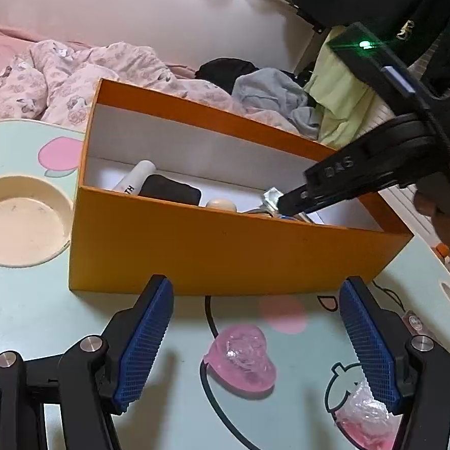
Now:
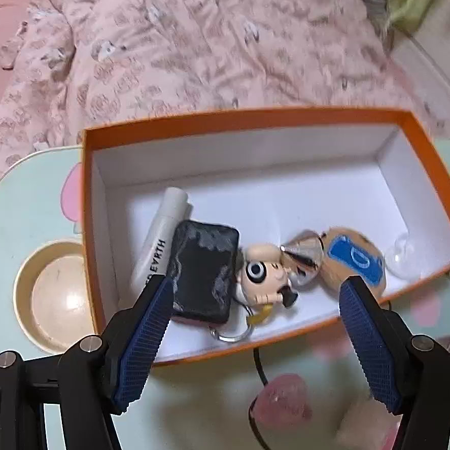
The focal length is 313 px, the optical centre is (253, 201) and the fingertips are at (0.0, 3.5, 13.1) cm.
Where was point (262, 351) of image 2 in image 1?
[213, 300]
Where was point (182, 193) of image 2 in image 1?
[154, 165]
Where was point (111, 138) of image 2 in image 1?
[118, 98]
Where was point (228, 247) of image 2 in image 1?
[190, 197]
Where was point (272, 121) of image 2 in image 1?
[243, 132]
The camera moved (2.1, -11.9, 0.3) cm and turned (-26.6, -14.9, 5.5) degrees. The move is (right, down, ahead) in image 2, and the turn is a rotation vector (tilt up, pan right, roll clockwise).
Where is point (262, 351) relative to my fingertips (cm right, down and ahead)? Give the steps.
In image 1: (213, 300)
Lens distortion: large, but it mostly cancels out here
Without the rotation = (213, 300) rotated by (26.6, 14.9, -5.5) degrees = (299, 150)
Shift in y = 150 - 351 = -201 px
Pixels from centre = 150 - 201 = -51 px
Depth = (focal length * move down - pixels from centre * move ahead) / shift = (313 * (-11.9) - (-51) * 0.3) / (-201) = (-3724.7 - (-15.3)) / (-201) = -3709.4 / (-201) = 18.5 cm
Right of the camera ≈ 0.5 cm
Down from the camera ≈ 9.7 cm
Offset = (right, down, depth) - fingertips = (0.5, 9.7, 18.5) - (0.0, 3.5, 13.1) = (0.5, 6.2, 5.4) cm
Would closing now pinch that exact spot? no
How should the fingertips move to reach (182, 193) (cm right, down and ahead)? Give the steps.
In image 1: (154, 165)
Lens distortion: small
Without the rotation = (154, 165) rotated by (26.6, 14.9, -5.5) degrees = (220, 11)
Shift in y = 11 - 193 = -182 px
Pixels from centre = 11 - 201 = -190 px
Depth = (focal length * move down - pixels from centre * move ahead) / shift = (313 * (-11.9) - (-190) * 0.3) / (-182) = (-3724.7 - (-57)) / (-182) = -3667.7 / (-182) = 20.2 cm
Right of the camera = (x - centre x) * depth / focal length = (182 - 253) * 20.2 / 313 = -4.6 cm
Down from the camera = (y - centre y) * depth / focal length = (193 - 201) * 20.2 / 313 = -0.5 cm
Offset = (right, down, depth) - fingertips = (-4.6, -0.5, 20.2) - (0.0, 3.5, 13.1) = (-4.6, -4.0, 7.1) cm
Would closing now pinch that exact spot? no
